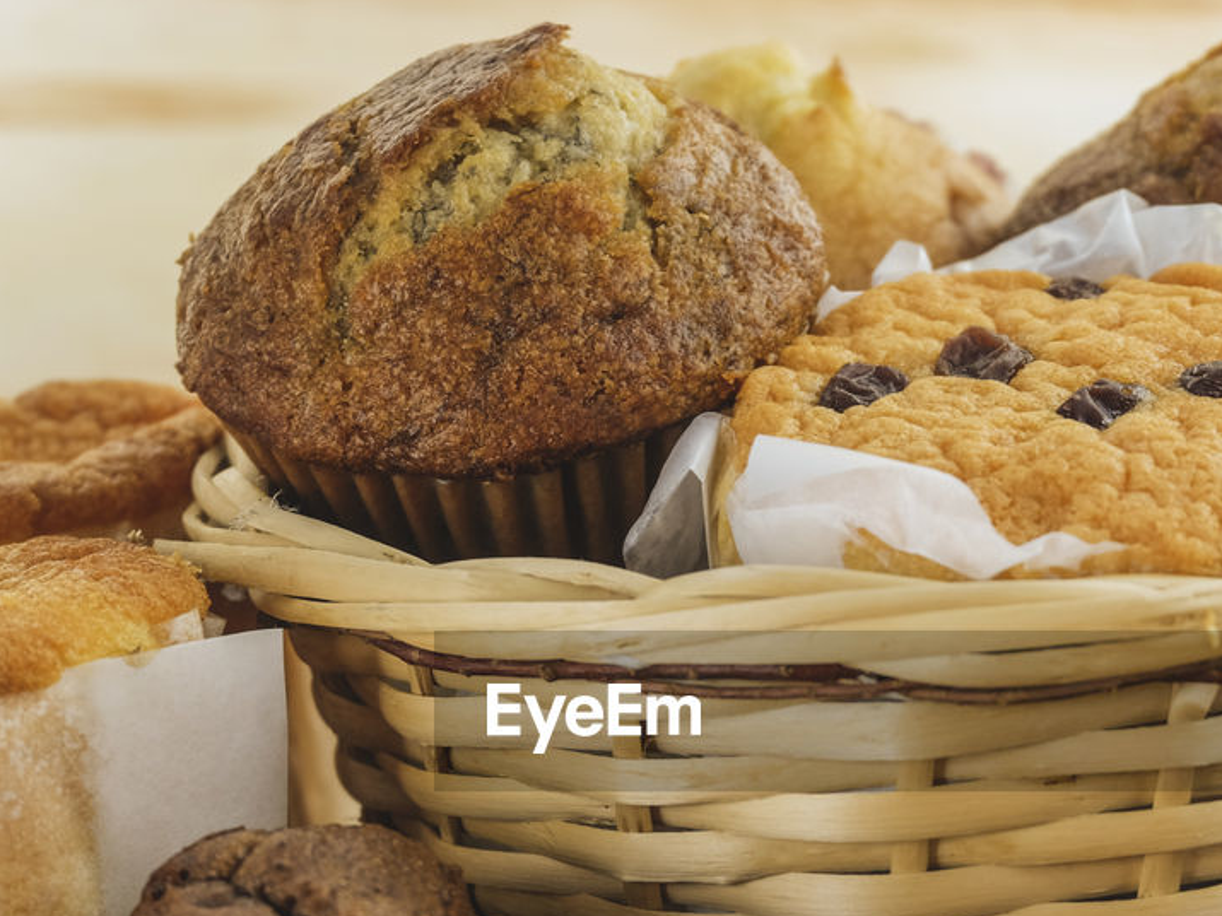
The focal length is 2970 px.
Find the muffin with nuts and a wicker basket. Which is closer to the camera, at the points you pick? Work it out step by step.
Muffin with nuts: pixel (494, 298), depth: about 35.2 cm
Wicker basket: pixel (1041, 739), depth: about 31.9 cm
Comparison: 31.9 < 35.2
Closer: wicker basket
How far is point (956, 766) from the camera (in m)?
0.322
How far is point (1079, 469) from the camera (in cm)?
33.0
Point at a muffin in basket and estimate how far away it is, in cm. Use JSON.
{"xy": [1099, 416], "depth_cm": 34.3}
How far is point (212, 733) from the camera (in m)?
0.343
